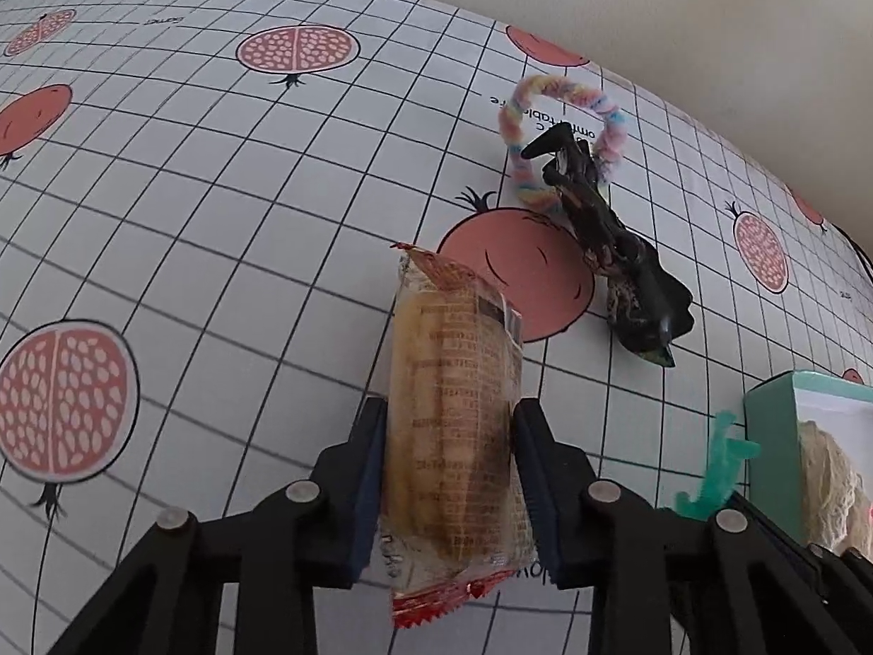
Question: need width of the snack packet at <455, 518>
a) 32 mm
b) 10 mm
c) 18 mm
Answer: a) 32 mm

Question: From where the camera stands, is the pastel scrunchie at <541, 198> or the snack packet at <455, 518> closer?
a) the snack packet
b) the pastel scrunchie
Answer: a) the snack packet

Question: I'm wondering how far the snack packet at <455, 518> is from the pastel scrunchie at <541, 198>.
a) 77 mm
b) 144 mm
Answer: b) 144 mm

